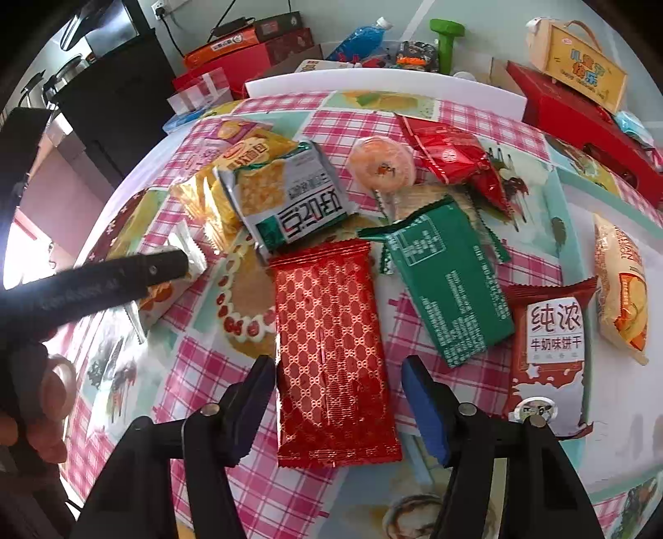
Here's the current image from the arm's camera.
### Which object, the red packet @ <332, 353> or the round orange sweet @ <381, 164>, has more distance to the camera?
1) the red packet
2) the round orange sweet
2

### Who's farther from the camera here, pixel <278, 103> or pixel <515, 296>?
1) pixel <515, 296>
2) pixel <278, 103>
2

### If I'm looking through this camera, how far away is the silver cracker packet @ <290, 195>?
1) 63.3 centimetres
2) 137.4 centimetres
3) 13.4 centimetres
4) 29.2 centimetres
3

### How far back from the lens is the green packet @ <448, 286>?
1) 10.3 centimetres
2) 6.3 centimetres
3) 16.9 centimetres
1

